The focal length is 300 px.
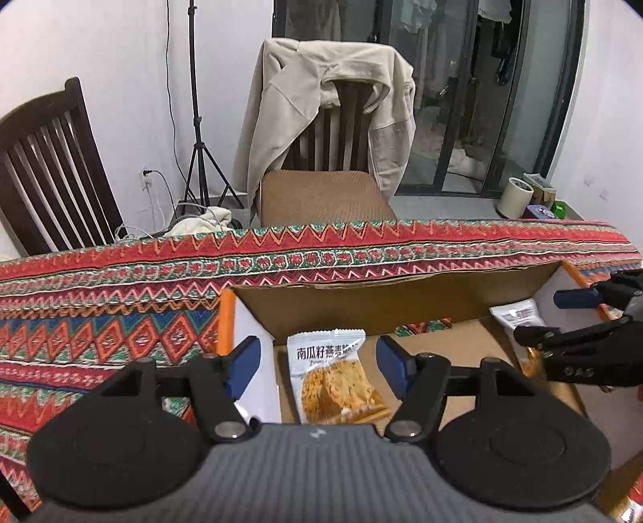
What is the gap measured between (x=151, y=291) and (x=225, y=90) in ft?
4.338

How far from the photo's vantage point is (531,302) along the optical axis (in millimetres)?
265

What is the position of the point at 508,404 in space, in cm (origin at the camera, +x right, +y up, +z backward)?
(4.8, -3.5, -5.9)

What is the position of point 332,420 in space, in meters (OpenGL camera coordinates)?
(0.009, -0.102, -0.183)

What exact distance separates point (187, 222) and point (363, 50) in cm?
74.3

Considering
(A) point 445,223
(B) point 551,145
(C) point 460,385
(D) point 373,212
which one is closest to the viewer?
(C) point 460,385

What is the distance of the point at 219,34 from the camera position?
1.017 meters

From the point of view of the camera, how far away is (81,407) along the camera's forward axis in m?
0.053

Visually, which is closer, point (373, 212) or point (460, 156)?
point (373, 212)

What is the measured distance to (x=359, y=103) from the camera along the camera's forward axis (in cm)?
85.8

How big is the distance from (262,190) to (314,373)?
757mm

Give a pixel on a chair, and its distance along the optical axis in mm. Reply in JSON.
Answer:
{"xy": [334, 121], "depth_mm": 900}

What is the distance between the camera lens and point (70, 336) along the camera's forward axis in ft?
0.710

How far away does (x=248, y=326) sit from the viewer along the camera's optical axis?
0.194 m

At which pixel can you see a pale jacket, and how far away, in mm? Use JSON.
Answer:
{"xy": [289, 89], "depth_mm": 782}

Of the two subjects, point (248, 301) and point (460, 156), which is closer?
point (248, 301)

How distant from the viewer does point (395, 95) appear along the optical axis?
833mm

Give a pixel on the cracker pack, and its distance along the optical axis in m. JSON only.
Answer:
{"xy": [336, 378], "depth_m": 0.200}

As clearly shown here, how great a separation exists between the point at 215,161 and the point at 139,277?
133.8 cm

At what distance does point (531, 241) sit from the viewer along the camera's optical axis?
14.99 inches
